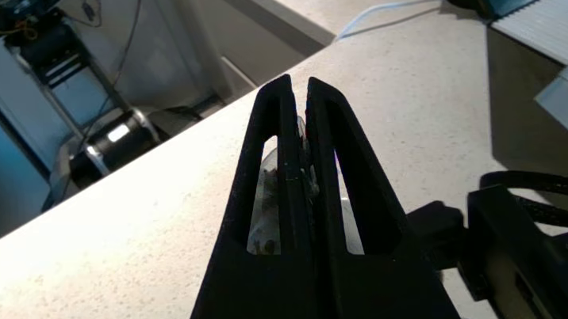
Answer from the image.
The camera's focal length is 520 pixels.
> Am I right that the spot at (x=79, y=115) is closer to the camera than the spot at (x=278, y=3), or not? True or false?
false
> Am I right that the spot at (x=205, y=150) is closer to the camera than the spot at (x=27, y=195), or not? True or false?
true
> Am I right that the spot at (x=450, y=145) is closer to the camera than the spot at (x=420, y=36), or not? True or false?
true
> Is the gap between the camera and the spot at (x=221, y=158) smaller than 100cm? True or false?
true
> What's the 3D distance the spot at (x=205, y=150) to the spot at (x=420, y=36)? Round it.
Around 31cm, point to point.
